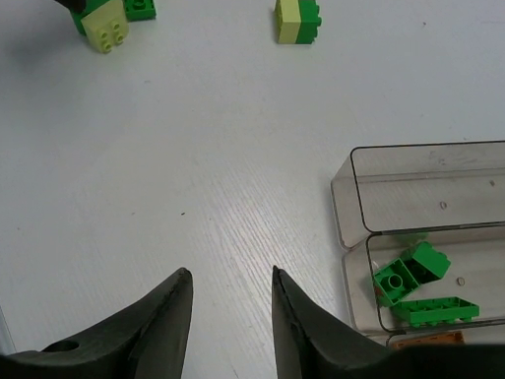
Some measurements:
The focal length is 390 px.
1. With the origin at the yellow-green lego near (105, 25) and x increasing to the right in the image, is the green lego near (395, 283)'s x coordinate positive or negative?
positive
2. To widen the gap between the green lego near (395, 283) and the yellow-green lego near (105, 25), which way in the picture should the green lego near (395, 283) be slid, left or right?
right
3. If each object's y is its pixel distance from the top edge of the image, which is nearer zero, the green lego near (395, 283) or the yellow-green lego near (105, 25)?
the yellow-green lego
